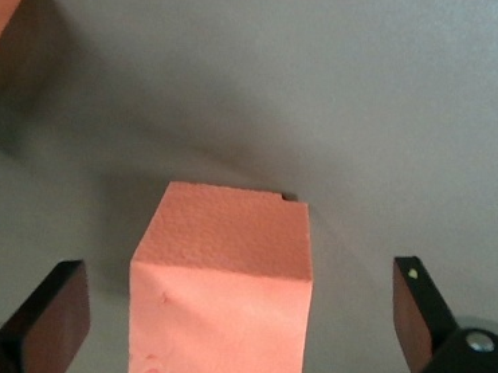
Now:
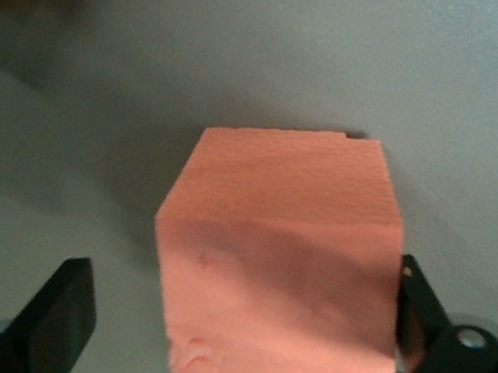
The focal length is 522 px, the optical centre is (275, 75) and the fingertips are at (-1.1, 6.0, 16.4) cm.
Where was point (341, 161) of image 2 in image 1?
[275, 221]
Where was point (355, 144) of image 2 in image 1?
[287, 205]
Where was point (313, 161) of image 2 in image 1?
[253, 220]
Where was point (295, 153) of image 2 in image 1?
[240, 211]
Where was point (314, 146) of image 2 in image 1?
[255, 206]
